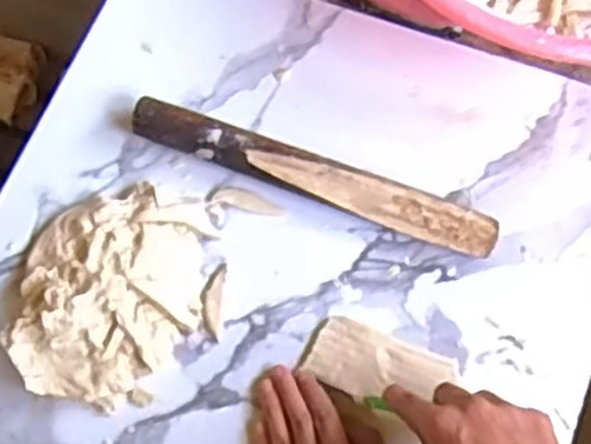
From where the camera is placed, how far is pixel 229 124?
695 millimetres

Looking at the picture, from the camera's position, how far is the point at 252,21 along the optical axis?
0.749 m

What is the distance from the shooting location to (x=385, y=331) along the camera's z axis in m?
0.652

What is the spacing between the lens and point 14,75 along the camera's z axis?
1176mm

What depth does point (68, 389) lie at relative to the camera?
2.094ft

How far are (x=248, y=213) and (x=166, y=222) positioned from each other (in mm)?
67

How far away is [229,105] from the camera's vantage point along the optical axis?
721mm

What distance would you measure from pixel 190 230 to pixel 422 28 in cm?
26.7

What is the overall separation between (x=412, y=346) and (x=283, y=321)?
101 millimetres

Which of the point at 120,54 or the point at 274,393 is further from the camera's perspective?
the point at 120,54

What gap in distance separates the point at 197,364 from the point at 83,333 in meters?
0.089

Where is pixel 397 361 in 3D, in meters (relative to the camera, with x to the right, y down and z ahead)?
(0.077, 0.105, 0.642)

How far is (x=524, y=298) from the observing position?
65.8 centimetres

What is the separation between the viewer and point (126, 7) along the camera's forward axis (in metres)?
0.754

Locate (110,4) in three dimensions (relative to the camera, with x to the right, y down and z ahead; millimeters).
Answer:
(-166, -196, 758)

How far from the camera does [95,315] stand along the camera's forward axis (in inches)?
25.08

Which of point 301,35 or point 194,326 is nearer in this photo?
point 194,326

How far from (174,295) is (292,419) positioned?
13.3cm

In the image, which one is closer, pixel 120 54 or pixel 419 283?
pixel 419 283

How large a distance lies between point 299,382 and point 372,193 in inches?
6.09

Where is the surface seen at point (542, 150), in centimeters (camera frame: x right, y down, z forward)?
(20.4, -5.9, 69.2)
